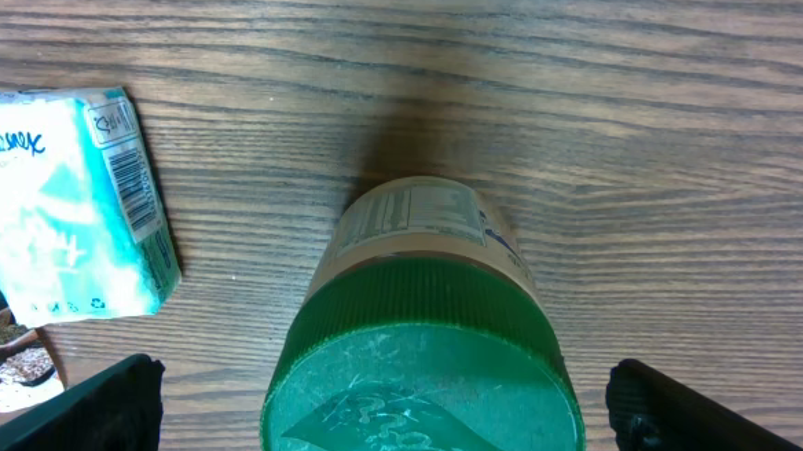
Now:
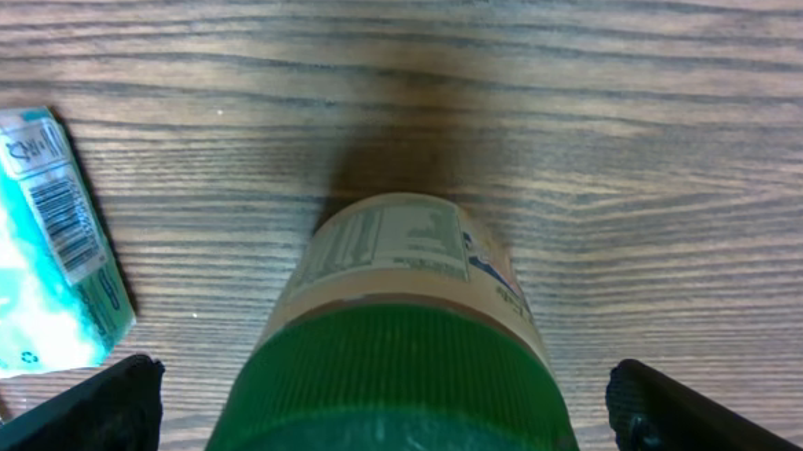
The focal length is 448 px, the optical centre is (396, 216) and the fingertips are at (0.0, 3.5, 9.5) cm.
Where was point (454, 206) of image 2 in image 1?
[470, 189]
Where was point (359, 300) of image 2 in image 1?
[400, 255]
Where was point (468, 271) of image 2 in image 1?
[484, 239]
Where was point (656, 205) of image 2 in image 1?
[644, 198]
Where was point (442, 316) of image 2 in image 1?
[467, 268]
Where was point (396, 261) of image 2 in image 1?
[427, 228]
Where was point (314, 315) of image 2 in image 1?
[364, 265]
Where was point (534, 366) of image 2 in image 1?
[537, 312]
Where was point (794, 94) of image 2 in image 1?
[765, 107]
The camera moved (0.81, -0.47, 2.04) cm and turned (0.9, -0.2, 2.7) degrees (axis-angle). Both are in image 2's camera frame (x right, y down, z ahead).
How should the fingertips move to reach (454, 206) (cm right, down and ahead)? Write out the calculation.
Match in image 1: (470, 189)
Lens distortion: small
Without the rotation = (470, 189) rotated by (-0.9, 0.2, -2.7) degrees = (470, 193)
Disparity in x = 470 - 454 = 16 px
Pixels from centre = 470 - 396 = 74 px
Depth = (focal length * move right - pixels from centre * move ahead) / disparity = (448 * 0.81 - 74 * 2.04) / 16 = (362.88 - 150.96) / 16 = 211.92 / 16 = 13.2 cm
Right of the camera = (x - centre x) * depth / focal length = (454 - 396) * 13.2 / 448 = 1.7 cm
Down from the camera = (y - centre y) * depth / focal length = (206 - 216) * 13.2 / 448 = -0.3 cm
From the fingertips = (right, down, depth) - fingertips = (1.7, -0.3, 13.2) - (0.0, 3.5, 9.5) = (1.7, -3.8, 3.7) cm
Would the fingertips close on that exact spot? no
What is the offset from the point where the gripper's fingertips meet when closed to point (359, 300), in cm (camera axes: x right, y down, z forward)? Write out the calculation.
Match in image 1: (400, 255)
Lens distortion: small
Without the rotation = (400, 255) rotated by (-0.9, 0.2, -2.7) degrees = (404, 262)
Disparity in x = 404 - 359 = 45 px
Pixels from centre = 404 - 396 = 8 px
Depth = (focal length * move right - pixels from centre * move ahead) / disparity = (448 * 0.81 - 8 * 2.04) / 45 = (362.88 - 16.32) / 45 = 346.56 / 45 = 7.7 cm
Right of the camera = (x - centre x) * depth / focal length = (359 - 396) * 7.7 / 448 = -0.6 cm
Down from the camera = (y - centre y) * depth / focal length = (300 - 216) * 7.7 / 448 = 1.4 cm
From the fingertips = (right, down, depth) - fingertips = (-0.6, 1.4, 7.7) - (0.0, 3.5, 9.5) = (-0.6, -2.1, -1.8) cm
Would the fingertips close on that exact spot? no
